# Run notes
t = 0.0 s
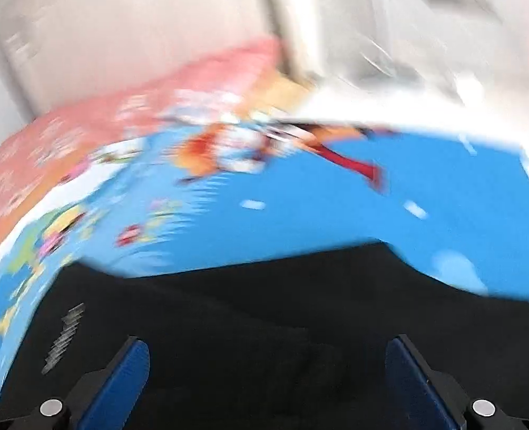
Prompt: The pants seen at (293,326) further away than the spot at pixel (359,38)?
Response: No.

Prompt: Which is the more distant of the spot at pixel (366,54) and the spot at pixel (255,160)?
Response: The spot at pixel (366,54).

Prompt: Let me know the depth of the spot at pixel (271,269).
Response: 254 mm.

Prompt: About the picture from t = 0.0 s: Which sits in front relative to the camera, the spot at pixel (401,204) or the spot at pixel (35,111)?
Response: The spot at pixel (401,204).

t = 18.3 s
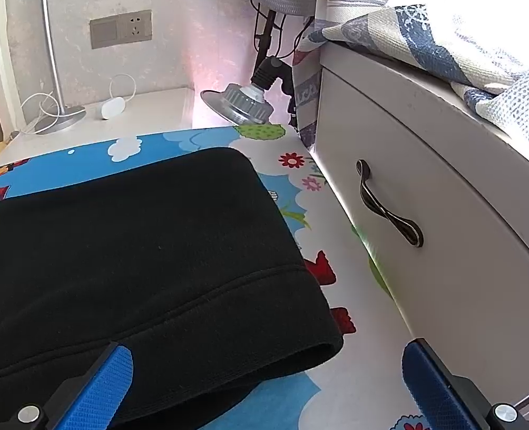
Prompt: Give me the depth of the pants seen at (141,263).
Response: 206 mm.

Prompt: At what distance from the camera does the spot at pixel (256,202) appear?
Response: 246 mm.

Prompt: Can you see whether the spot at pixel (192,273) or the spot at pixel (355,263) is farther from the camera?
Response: The spot at pixel (355,263).

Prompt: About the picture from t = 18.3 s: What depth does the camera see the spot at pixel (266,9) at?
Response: 659 mm.

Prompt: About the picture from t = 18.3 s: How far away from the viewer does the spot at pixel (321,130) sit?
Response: 442 mm.

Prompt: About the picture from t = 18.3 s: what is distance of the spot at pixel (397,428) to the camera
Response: 177 mm.

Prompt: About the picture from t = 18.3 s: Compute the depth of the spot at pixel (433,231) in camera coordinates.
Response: 219 mm.

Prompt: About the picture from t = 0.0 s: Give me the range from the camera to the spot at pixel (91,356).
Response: 227 mm.

